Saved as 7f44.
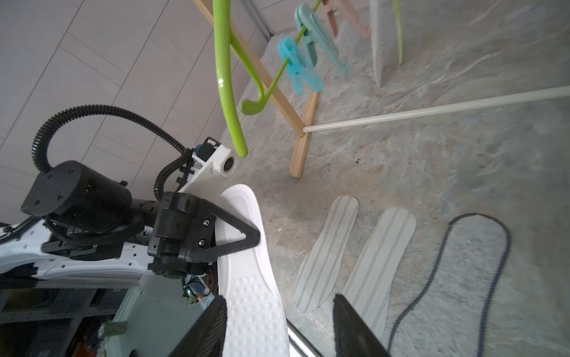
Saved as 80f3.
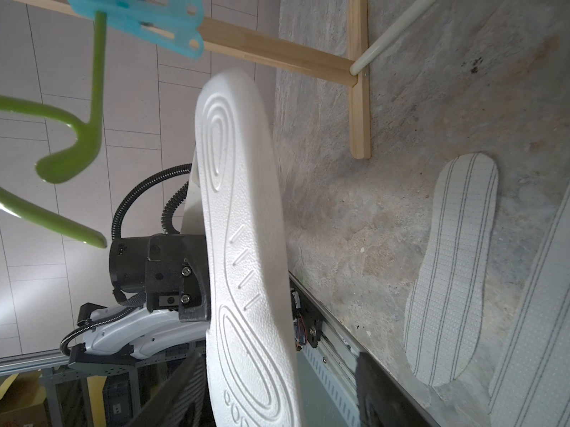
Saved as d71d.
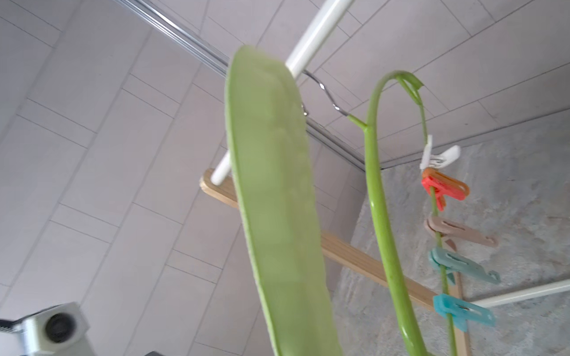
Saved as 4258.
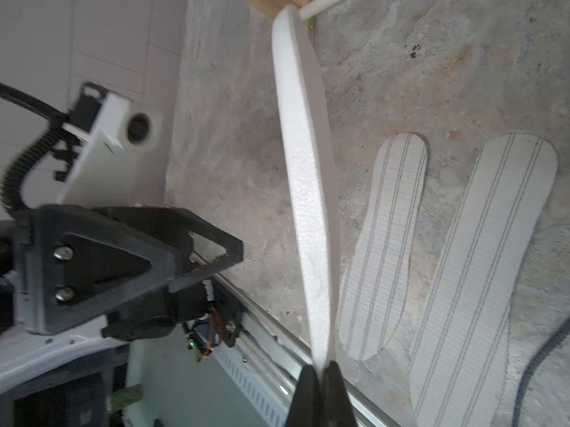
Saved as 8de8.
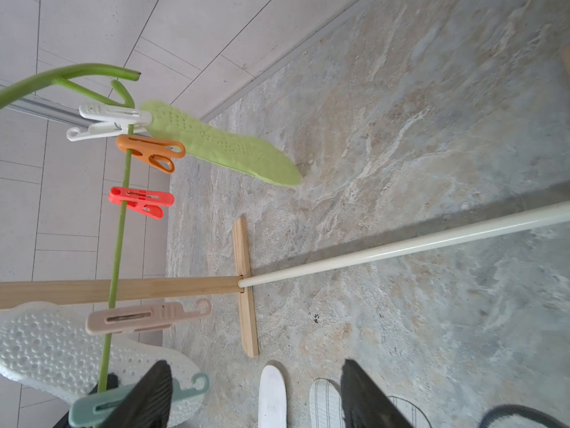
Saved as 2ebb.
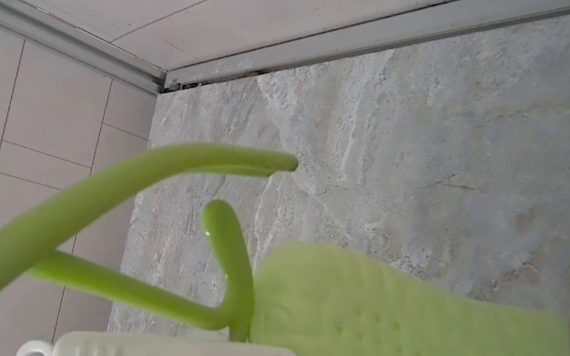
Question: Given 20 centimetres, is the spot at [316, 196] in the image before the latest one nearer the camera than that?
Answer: Nope.

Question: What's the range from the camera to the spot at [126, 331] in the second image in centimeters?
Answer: 34.8 centimetres.

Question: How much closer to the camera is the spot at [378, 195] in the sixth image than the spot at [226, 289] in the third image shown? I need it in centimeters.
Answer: 37.9 centimetres.

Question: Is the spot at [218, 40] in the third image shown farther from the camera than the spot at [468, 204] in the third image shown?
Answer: Yep.

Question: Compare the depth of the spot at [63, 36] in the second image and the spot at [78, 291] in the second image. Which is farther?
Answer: The spot at [78, 291] in the second image.

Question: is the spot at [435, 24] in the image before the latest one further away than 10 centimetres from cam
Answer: Yep.

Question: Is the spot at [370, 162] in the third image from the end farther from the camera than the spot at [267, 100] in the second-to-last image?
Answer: Nope.

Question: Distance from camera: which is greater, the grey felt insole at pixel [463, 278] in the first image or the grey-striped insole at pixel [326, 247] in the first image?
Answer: The grey-striped insole.

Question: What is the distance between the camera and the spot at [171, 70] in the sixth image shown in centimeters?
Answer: 66.9 centimetres.

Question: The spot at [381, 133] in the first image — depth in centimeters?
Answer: 39.0 centimetres.

